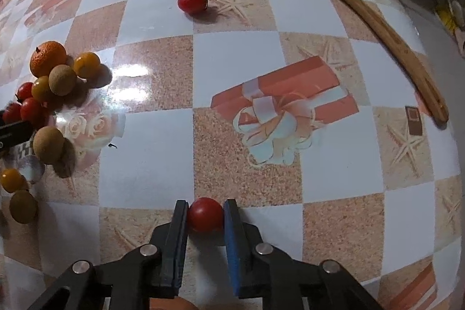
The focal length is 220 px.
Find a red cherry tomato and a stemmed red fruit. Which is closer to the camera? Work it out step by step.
Red cherry tomato: pixel (204, 214), depth ≈ 11.3 cm
Stemmed red fruit: pixel (192, 1), depth ≈ 14.3 cm
Depths: 11.3 < 14.3
Answer: red cherry tomato
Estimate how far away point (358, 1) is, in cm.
13.6
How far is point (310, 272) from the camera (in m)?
0.068
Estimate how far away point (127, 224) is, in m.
0.132
